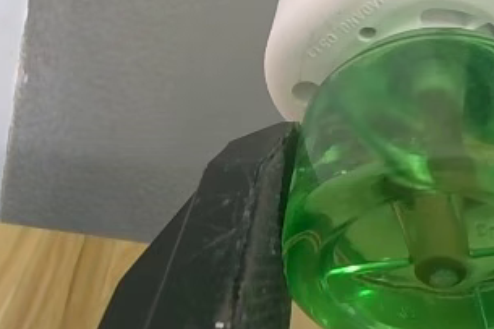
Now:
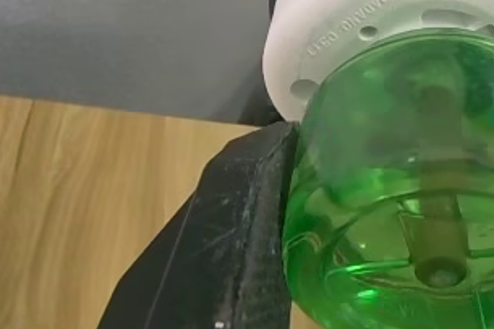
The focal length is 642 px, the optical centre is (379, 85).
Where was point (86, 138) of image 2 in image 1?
hidden
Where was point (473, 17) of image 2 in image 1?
moved
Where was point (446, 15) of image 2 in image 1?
moved
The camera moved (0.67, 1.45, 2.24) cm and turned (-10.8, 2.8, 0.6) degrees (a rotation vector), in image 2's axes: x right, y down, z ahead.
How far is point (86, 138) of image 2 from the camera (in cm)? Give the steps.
Same point in image 1: hidden, so can't triangulate
Estimated depth ≈ 47.6 cm
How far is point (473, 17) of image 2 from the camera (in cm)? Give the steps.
Same point in image 1: it moved, so can't triangulate
Estimated depth ≈ 9.6 cm
